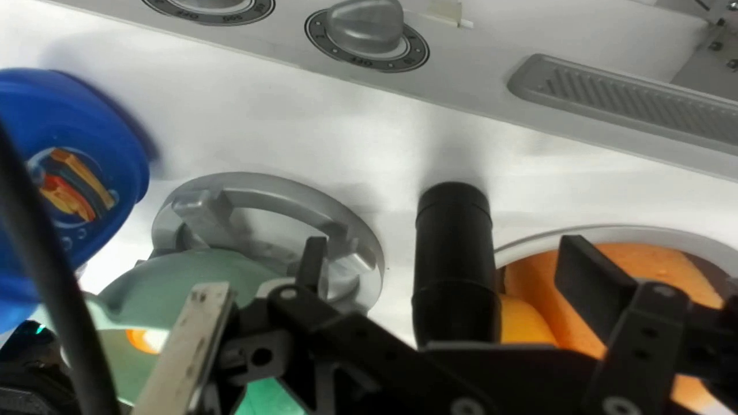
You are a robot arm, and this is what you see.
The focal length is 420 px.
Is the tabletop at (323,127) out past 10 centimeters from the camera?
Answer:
yes
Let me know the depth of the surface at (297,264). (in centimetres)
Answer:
It's 21.7 centimeters away.
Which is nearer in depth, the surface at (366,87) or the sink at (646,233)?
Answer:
It's the surface at (366,87).
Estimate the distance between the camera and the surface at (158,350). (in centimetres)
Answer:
I'd say 21.1 centimeters.
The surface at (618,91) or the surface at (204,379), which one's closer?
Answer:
That's the surface at (204,379).
